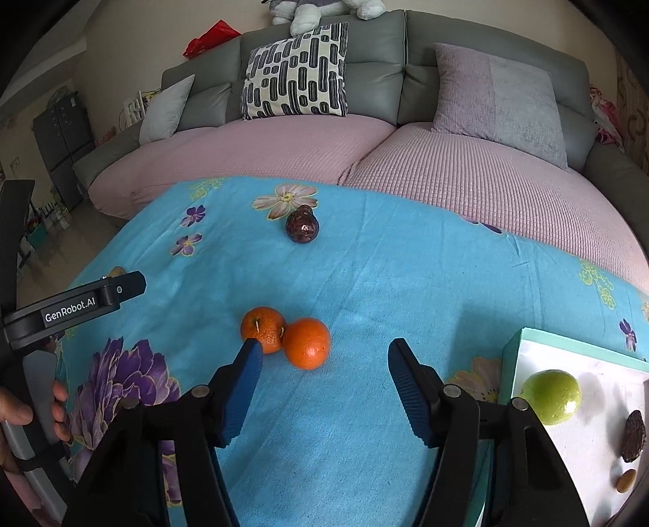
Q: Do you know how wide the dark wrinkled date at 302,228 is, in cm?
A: 3.3 centimetres
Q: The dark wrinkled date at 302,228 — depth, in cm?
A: 24.1 centimetres
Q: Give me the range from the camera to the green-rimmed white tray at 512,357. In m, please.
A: 0.129 metres
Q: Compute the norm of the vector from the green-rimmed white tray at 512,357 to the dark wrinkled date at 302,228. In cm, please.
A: 21.5 centimetres
